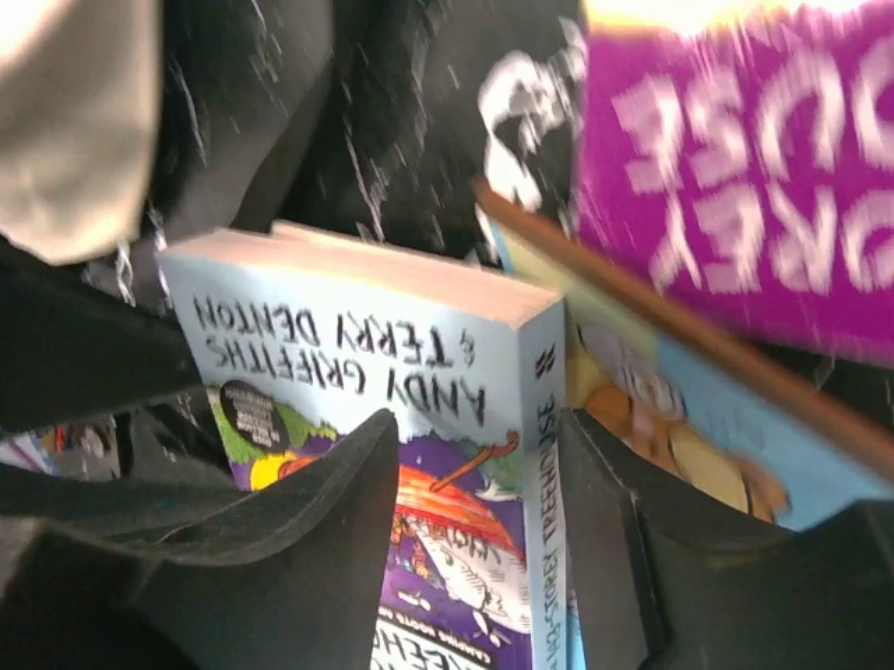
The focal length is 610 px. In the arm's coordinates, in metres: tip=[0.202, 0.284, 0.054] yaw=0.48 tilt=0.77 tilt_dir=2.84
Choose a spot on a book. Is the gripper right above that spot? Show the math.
Book: pixel (340, 327)
Going straight down, the gripper lands at: (455, 412)
Offset right in the image ≈ -0.036 m
Offset up in the image ≈ 0.016 m
Image right, in the arm's axes = (cos(yaw), sin(yaw)) = (cos(0.48), sin(0.48)) = (0.887, 0.462)
Image up, in the arm's axes = (-sin(yaw), cos(yaw)) = (-0.462, 0.887)
Move = offset right × image right + offset up × image up = -0.036 × (0.887, 0.462) + 0.016 × (-0.462, 0.887) = (-0.039, -0.002) m
Target = tip + move = (0.202, 0.284) + (-0.039, -0.002) = (0.163, 0.282) m
Distance to move = √((-0.039)² + (-0.002)²) = 0.039 m
Lined up (within 0.02 m)? 0.039 ≥ 0.02, so no
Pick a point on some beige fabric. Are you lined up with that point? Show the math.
Beige fabric: pixel (27, 76)
Going straight down, the gripper lands at: (455, 412)
Offset right in the image ≈ -0.151 m
Offset up in the image ≈ 0.082 m
Image right, in the arm's axes = (cos(yaw), sin(yaw)) = (cos(0.48), sin(0.48)) = (0.887, 0.462)
Image up, in the arm's axes = (-sin(yaw), cos(yaw)) = (-0.462, 0.887)
Move = offset right × image right + offset up × image up = -0.151 × (0.887, 0.462) + 0.082 × (-0.462, 0.887) = (-0.172, 0.003) m
Target = tip + move = (0.202, 0.284) + (-0.172, 0.003) = (0.030, 0.287) m
Distance to move = √((-0.172)² + 0.003²) = 0.172 m
Lined up (within 0.02 m)? 0.172 ≥ 0.02, so no
